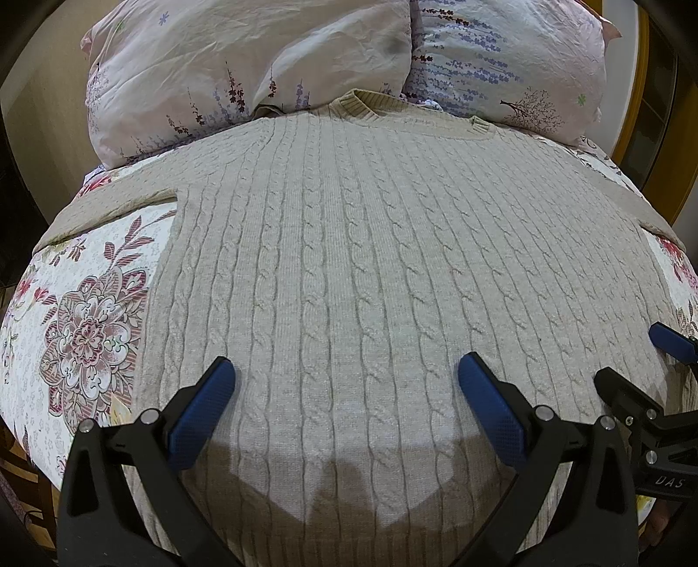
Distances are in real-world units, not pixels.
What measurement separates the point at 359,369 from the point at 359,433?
0.104ft

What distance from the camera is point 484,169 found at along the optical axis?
0.840ft

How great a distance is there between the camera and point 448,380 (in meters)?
0.120

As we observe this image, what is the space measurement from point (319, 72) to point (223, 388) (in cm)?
43.1

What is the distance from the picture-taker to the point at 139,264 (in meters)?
0.176

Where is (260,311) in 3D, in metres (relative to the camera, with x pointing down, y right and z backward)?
(0.014, -0.048, -0.145)

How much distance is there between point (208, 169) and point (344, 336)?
25.5 cm

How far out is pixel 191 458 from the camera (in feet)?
0.215

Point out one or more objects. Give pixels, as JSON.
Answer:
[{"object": "floral bedsheet", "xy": [87, 314]}, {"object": "beige cable-knit sweater", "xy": [349, 262]}]

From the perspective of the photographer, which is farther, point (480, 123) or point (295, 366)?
point (480, 123)

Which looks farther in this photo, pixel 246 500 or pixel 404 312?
pixel 404 312

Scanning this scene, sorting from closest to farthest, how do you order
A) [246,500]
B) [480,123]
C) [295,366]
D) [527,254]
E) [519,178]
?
[246,500] → [295,366] → [527,254] → [519,178] → [480,123]

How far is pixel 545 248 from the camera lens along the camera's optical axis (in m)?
0.178

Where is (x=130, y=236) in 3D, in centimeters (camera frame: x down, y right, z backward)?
(-5.0, -21.8, -20.2)

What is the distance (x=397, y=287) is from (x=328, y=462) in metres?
0.103

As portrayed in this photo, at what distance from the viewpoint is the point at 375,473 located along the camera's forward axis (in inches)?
3.71

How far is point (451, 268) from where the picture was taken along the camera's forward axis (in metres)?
0.165

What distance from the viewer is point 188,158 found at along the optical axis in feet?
0.941
